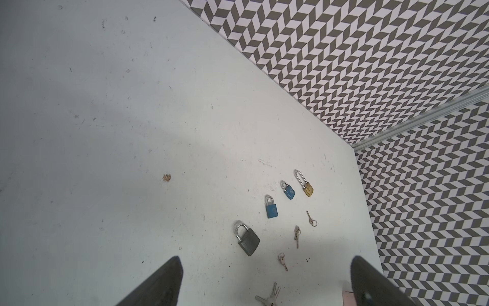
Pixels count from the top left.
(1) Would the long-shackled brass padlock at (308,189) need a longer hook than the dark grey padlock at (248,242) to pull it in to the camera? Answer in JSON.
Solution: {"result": "yes"}
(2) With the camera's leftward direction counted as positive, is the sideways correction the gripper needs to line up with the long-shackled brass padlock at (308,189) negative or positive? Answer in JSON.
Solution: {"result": "negative"}
